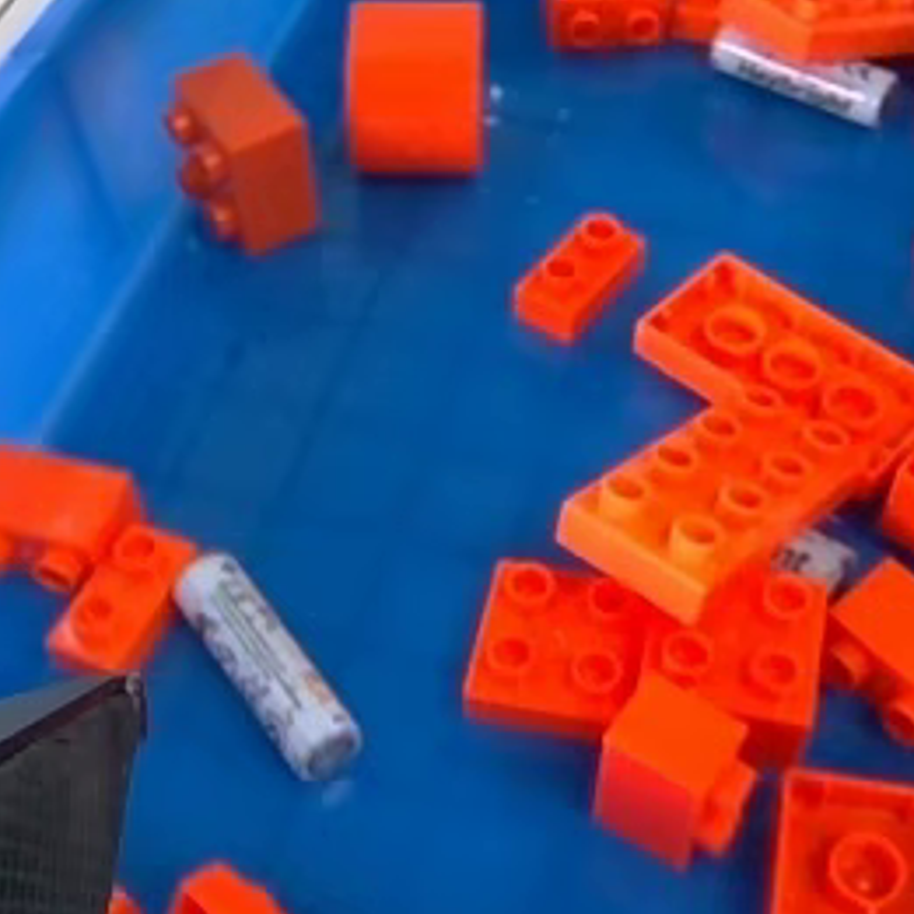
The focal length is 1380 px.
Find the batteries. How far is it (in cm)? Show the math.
Position in the image: (264, 660)
Opposite edges: (192, 564), (343, 771)
Span in pixels = √((343 − 192)² + (771 − 564)²) = 256 px
Physical span ≈ 4.7 cm
Distance from the camera = focal length × physical span / span in pixels = 1380 × 4.7 / 256 = 25.3 cm
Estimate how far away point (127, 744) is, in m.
0.10
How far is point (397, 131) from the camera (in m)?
0.31
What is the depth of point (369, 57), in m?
0.30
